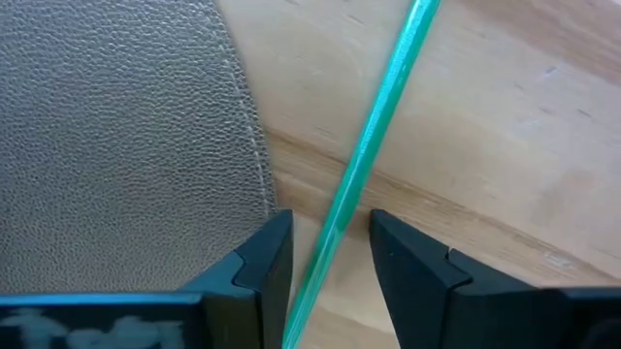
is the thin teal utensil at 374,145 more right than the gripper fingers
Yes.

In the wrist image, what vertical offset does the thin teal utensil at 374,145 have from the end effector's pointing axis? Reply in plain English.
The up/down move of the end effector in its own frame that lines it up with the thin teal utensil at 374,145 is 2.8 cm up.

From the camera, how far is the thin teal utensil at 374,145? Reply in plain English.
The depth of the thin teal utensil at 374,145 is 10.1 cm.

